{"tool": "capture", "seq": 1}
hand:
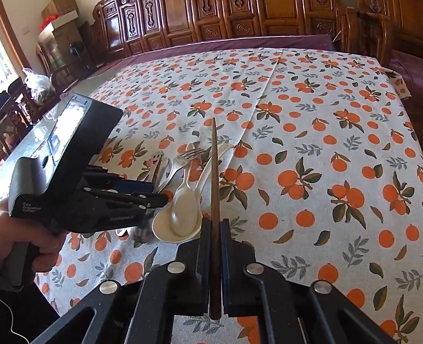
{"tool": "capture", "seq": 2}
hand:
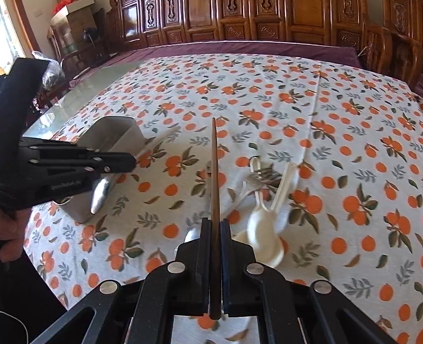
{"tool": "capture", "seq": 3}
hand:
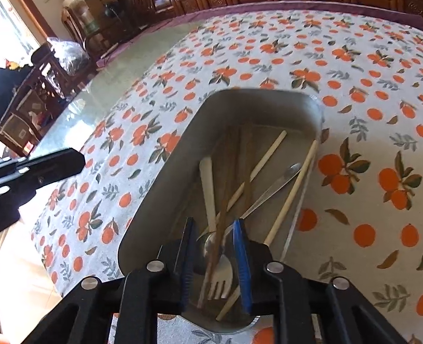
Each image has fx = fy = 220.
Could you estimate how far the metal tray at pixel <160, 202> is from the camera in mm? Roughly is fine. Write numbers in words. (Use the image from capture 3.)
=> one hundred ninety-three millimetres
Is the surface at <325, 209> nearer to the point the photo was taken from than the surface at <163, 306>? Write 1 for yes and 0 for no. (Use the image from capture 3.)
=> 0
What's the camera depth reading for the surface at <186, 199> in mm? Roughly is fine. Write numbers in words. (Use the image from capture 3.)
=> two hundred twenty-six millimetres
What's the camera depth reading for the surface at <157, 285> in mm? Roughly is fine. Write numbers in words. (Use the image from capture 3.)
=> sixty-nine millimetres
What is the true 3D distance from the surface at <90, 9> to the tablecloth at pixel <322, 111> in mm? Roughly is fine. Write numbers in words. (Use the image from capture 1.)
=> two thousand three hundred twenty-seven millimetres
